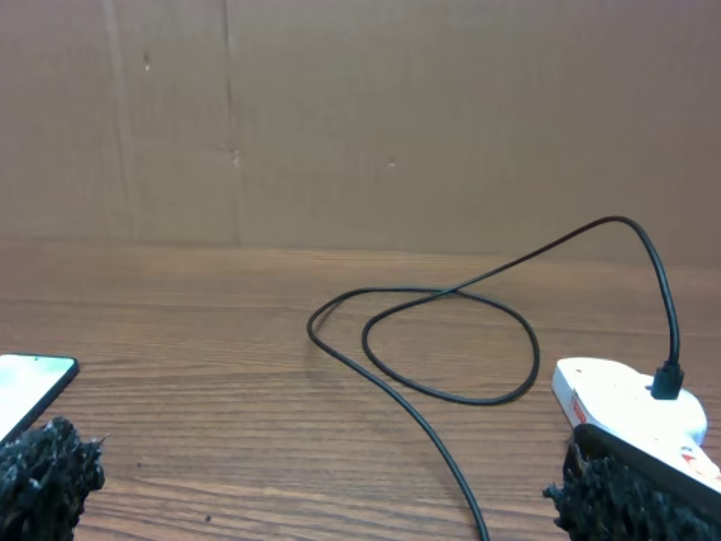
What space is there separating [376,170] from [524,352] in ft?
0.903

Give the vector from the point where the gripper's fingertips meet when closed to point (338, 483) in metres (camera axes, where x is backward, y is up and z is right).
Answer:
(-0.213, -0.100, -0.008)

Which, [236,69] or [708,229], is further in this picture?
[708,229]

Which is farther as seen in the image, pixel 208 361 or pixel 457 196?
pixel 457 196

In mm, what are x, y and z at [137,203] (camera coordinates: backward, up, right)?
(-619, 87, -292)

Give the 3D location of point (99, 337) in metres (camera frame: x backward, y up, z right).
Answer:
(-0.447, -0.064, -0.248)

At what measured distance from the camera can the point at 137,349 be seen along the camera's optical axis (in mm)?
431

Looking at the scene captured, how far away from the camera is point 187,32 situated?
0.529 m

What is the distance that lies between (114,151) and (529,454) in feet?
1.849

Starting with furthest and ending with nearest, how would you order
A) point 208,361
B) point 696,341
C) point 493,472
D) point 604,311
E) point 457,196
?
point 457,196 → point 604,311 → point 696,341 → point 208,361 → point 493,472

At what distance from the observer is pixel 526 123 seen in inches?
22.11

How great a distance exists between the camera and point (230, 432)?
13.52 inches

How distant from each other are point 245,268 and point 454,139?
290mm

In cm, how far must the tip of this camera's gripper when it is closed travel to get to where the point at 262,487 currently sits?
23.8

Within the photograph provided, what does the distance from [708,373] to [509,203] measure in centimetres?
27.0

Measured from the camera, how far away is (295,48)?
1.752ft

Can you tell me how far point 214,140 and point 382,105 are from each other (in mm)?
206

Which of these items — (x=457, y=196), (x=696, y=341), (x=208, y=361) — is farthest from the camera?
(x=457, y=196)

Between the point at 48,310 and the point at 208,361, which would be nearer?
the point at 208,361

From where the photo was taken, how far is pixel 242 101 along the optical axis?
0.560m

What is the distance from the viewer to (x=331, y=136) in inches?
22.62

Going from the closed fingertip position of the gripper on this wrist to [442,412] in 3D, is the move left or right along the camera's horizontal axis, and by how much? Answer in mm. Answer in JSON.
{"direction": "right", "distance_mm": 67}

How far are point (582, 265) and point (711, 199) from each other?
0.163 meters

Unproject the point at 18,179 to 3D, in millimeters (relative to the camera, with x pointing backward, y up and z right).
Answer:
(-610, 120, -450)

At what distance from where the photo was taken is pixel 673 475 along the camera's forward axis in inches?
2.85

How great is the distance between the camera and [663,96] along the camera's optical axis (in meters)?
0.545

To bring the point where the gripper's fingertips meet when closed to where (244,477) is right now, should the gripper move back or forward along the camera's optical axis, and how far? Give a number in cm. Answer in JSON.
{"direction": "forward", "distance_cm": 21.4}
